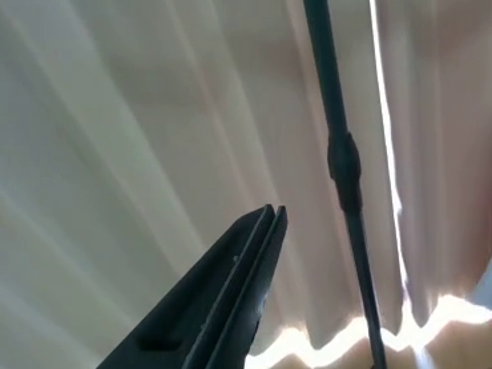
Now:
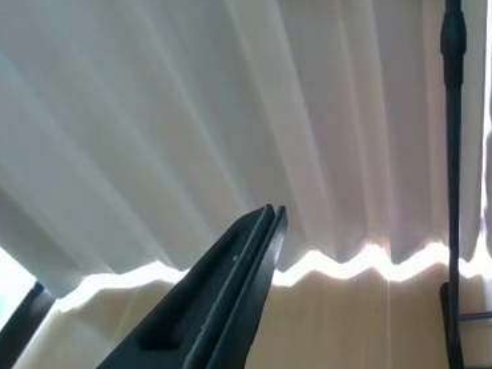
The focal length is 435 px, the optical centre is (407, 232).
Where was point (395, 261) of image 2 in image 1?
[316, 345]
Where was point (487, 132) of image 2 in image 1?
[397, 209]
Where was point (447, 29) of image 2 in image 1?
[335, 158]
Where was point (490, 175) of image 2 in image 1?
[407, 249]
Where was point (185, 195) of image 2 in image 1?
[46, 317]
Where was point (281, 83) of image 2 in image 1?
[151, 184]
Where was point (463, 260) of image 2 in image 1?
[388, 332]
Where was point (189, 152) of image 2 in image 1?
[42, 271]
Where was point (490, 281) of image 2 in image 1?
[421, 352]
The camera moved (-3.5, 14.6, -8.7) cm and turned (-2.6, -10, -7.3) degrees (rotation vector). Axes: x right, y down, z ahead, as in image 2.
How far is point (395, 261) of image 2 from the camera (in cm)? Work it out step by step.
Same point in image 1: (316, 345)
Lens distortion: small
Without the rotation = (316, 345) rotated by (2.6, 10, 7.3) degrees = (382, 315)
Disparity in y = 315 - 261 = 54 px
Pixels from centre = 315 - 232 = 83 px
Depth = (focal length · move down - pixels from centre · move ahead) / disparity = (435 · 14.6 - 83 · (-8.7)) / 54 = (6351 - (-722.1)) / 54 = 7073.1 / 54 = 131.0 cm
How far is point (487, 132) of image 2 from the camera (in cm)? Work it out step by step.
Same point in image 1: (397, 209)
Lens distortion: small
Without the rotation = (397, 209) rotated by (2.6, 10, 7.3) degrees = (478, 193)
Disparity in y = 193 - 132 = 61 px
Pixels from centre = 193 - 232 = -39 px
Depth = (focal length · move down - pixels from centre · move ahead) / disparity = (435 · 14.6 - (-39) · (-8.7)) / 61 = (6351 - 339.3) / 61 = 6011.7 / 61 = 98.6 cm
